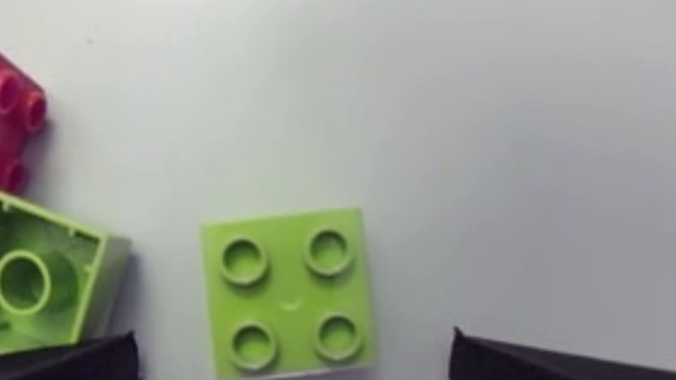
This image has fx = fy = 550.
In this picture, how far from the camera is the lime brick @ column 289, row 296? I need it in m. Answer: ~0.104 m
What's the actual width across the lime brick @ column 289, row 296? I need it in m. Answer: ~0.031 m
